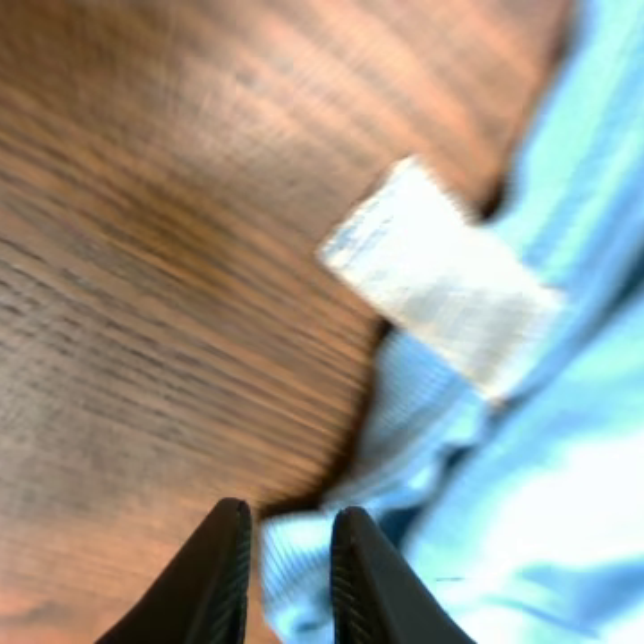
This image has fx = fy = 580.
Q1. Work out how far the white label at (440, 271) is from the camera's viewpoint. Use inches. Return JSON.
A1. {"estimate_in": 4.9}

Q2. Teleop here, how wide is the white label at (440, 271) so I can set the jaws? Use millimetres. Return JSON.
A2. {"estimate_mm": 28}

